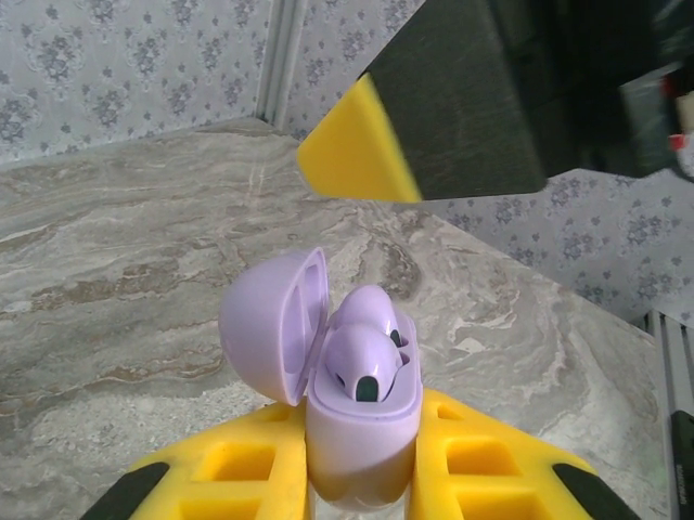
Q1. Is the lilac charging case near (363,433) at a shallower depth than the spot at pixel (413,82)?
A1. yes

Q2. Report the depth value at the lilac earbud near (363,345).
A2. Seen from the camera, the lilac earbud near (363,345) lies at a depth of 71 mm.

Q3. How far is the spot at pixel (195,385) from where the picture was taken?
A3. From the lens, the spot at pixel (195,385) is about 320 mm away.

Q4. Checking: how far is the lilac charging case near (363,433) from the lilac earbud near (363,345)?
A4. From the lilac charging case near (363,433) to the lilac earbud near (363,345) it is 14 mm.

